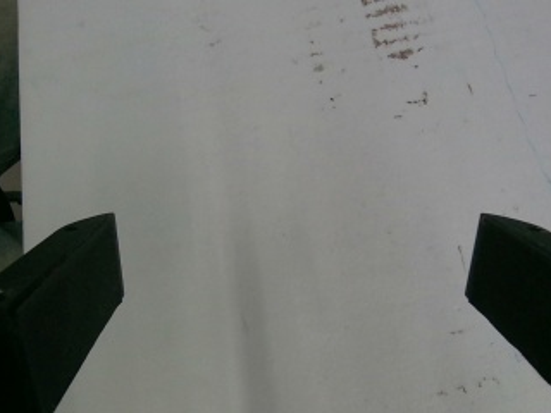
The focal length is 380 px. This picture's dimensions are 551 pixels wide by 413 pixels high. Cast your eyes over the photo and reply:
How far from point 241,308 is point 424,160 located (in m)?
0.137

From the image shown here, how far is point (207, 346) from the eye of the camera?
19.4 centimetres

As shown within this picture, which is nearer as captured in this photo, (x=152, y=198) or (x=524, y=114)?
(x=152, y=198)

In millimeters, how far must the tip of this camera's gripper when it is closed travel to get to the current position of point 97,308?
56

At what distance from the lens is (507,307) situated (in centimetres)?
8.8

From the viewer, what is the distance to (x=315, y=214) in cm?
21.4

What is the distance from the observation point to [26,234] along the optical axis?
20.1cm

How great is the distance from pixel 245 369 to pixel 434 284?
0.367 feet

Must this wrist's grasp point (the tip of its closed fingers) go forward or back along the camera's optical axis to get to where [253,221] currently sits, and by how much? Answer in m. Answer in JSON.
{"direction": "forward", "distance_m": 0.098}

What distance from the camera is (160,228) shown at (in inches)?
8.15

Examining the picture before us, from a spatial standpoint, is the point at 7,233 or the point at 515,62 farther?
the point at 7,233

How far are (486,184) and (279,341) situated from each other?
150 mm

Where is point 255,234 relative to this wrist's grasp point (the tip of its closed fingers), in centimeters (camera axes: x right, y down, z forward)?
(-1.5, 0.9, 9.6)

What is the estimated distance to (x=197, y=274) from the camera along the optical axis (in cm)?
20.2

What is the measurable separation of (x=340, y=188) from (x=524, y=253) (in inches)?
5.49

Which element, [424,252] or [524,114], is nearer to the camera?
[424,252]

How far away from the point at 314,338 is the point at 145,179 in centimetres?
12.8

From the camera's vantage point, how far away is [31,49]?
22.8 cm

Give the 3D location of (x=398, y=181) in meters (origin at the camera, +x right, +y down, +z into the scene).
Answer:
(0.072, -0.015, 0.222)

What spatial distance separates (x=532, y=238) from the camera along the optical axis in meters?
0.081

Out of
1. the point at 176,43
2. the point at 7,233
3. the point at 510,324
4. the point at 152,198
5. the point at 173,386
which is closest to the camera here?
the point at 510,324

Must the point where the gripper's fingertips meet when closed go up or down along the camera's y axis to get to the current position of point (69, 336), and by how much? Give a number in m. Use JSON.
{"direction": "down", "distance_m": 0.019}

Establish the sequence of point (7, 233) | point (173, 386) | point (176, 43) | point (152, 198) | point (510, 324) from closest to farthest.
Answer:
point (510, 324) → point (173, 386) → point (152, 198) → point (176, 43) → point (7, 233)

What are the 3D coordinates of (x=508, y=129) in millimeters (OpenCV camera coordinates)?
(143, -47, 234)

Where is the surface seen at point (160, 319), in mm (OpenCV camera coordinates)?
(-61, 60, 196)

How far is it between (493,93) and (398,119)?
0.065 meters

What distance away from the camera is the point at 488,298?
0.308 ft
